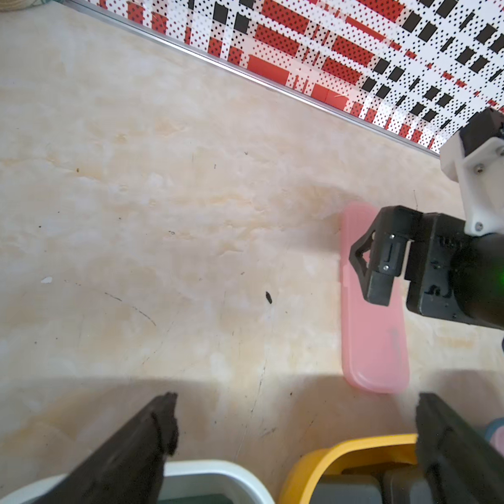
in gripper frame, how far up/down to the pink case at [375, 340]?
127mm down
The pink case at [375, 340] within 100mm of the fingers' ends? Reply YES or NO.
NO
